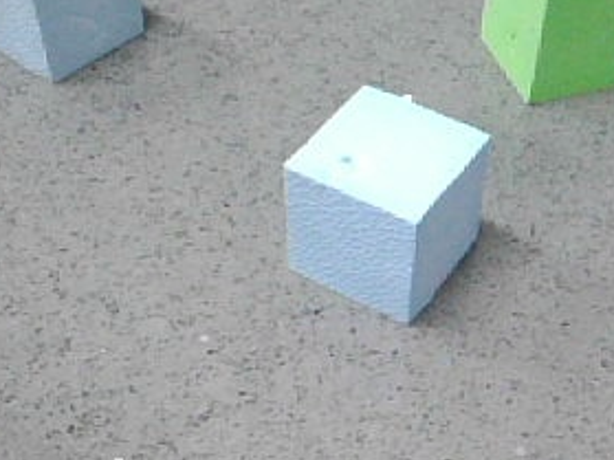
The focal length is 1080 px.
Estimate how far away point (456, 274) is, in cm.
46.6
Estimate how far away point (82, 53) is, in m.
0.53
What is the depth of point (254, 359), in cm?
42.9
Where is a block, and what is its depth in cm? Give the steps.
Pixel: (388, 179)
Edge pixels: (340, 290), (423, 108)
Size in the image = sqrt((423 - 340)^2 + (290 - 108)^2) = 200 px
Actual size ≈ 8.2 cm
Distance from the camera = focal length * actual size / size in the image = 1080 * 8.2 / 200 = 44.3 cm
